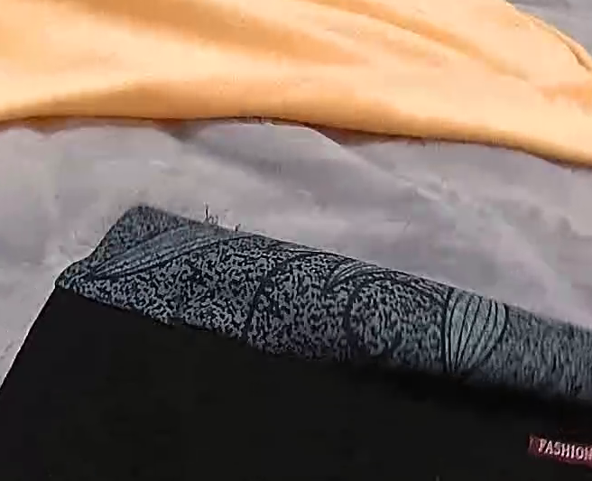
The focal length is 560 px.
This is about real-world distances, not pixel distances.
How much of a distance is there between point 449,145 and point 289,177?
2.69 inches

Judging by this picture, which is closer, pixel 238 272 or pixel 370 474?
pixel 370 474

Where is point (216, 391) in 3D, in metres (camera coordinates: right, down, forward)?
(-0.019, 0.035, 0.126)

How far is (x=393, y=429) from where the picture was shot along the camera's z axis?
0.397 ft

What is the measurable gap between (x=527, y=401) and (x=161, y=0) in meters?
0.249

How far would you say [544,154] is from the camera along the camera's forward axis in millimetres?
218

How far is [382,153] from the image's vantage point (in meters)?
0.206

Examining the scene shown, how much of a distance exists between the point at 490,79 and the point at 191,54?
138 mm

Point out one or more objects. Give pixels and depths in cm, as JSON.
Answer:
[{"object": "grey speckled patterned waistband", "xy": [415, 317], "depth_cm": 13.4}, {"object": "orange garment", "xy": [146, 28], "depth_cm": 25.4}]

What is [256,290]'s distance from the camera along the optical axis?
0.462ft

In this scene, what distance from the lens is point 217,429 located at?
12.0cm

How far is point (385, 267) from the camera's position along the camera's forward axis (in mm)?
157

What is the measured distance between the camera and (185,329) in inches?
5.41

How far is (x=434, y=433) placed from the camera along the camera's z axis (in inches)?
4.73

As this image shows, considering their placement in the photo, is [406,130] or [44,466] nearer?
[44,466]

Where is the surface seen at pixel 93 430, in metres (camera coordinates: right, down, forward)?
(-0.047, 0.042, 0.118)

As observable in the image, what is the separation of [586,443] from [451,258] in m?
0.067
